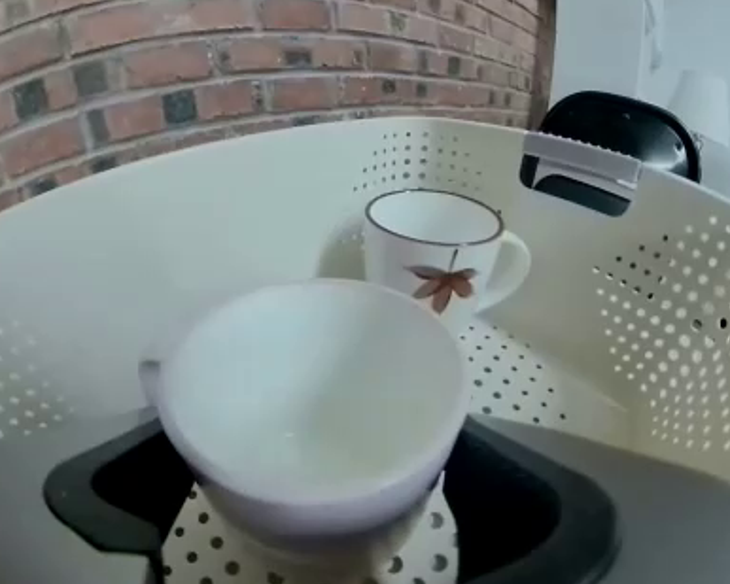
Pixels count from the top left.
Say the depth of the surface at (103, 261). In mm, please. Format: JSON -> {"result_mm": 92}
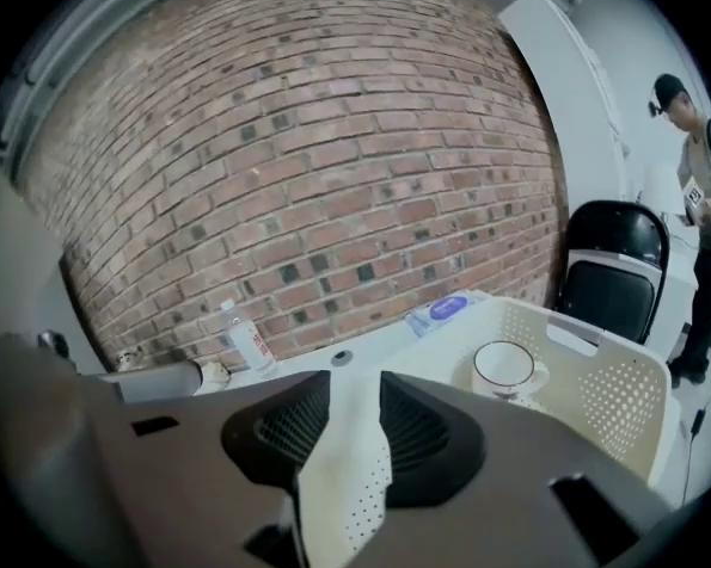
Say the depth of the surface at (429, 376). In mm, please. Format: JSON -> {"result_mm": 218}
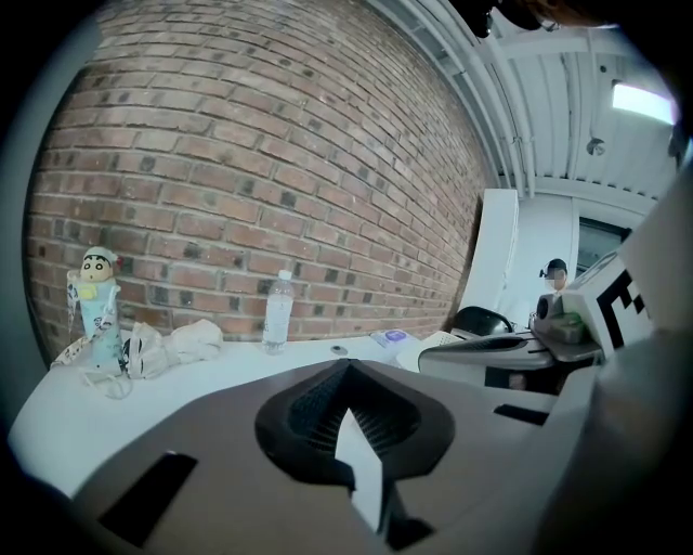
Say the depth of the surface at (465, 167). In mm, please. Format: JSON -> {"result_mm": 844}
